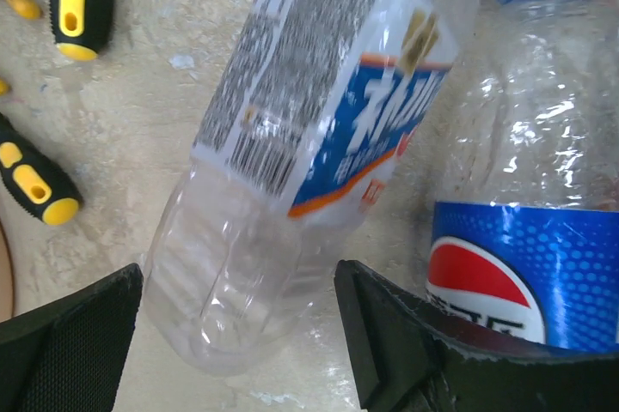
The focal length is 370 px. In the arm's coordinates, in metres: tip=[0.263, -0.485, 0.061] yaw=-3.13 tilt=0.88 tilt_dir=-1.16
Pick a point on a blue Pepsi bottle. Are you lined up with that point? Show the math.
Blue Pepsi bottle: pixel (531, 249)
Going straight down, the gripper lands at: (245, 268)
Error right in the picture: about 0.093 m
Error up in the picture: about 0.016 m
Picture right, in the arm's axes = (cos(yaw), sin(yaw)) = (cos(-3.13), sin(-3.13)) = (-1.000, -0.012)
Picture up, in the arm's axes = (-sin(yaw), cos(yaw)) = (0.012, -1.000)
Move = error right * picture right + error up * picture up = 0.093 * (-1.000, -0.012) + 0.016 * (0.012, -1.000) = (-0.093, -0.017) m
Target = tip + move = (0.263, -0.485) + (-0.093, -0.017) = (0.170, -0.502) m
Length of the move = sqrt((-0.093)^2 + (-0.017)^2) = 0.095 m
Lined up (within 0.02 m)? 0.095 >= 0.02, so no
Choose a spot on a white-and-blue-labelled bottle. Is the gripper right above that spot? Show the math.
White-and-blue-labelled bottle: pixel (307, 146)
Going straight down, the gripper lands at: (245, 268)
Error right in the picture: about 0.035 m
Error up in the picture: about 0.045 m
Picture right, in the arm's axes = (cos(yaw), sin(yaw)) = (cos(-3.13), sin(-3.13)) = (-1.000, -0.012)
Picture up, in the arm's axes = (-sin(yaw), cos(yaw)) = (0.012, -1.000)
Move = error right * picture right + error up * picture up = 0.035 * (-1.000, -0.012) + 0.045 * (0.012, -1.000) = (-0.034, -0.045) m
Target = tip + move = (0.263, -0.485) + (-0.034, -0.045) = (0.229, -0.530) m
Length of the move = sqrt((-0.034)^2 + (-0.045)^2) = 0.056 m
Lined up (within 0.02 m)? 0.056 >= 0.02, so no
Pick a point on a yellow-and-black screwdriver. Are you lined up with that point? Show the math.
Yellow-and-black screwdriver: pixel (15, 168)
Going straight down, the gripper lands at: (245, 268)
Error right in the picture: about -0.156 m
Error up in the picture: about 0.043 m
Picture right, in the arm's axes = (cos(yaw), sin(yaw)) = (cos(-3.13), sin(-3.13)) = (-1.000, -0.012)
Picture up, in the arm's axes = (-sin(yaw), cos(yaw)) = (0.012, -1.000)
Move = error right * picture right + error up * picture up = -0.156 * (-1.000, -0.012) + 0.043 * (0.012, -1.000) = (0.157, -0.041) m
Target = tip + move = (0.263, -0.485) + (0.157, -0.041) = (0.420, -0.526) m
Length of the move = sqrt(0.157^2 + (-0.041)^2) = 0.162 m
Lined up (within 0.02 m)? 0.162 >= 0.02, so no
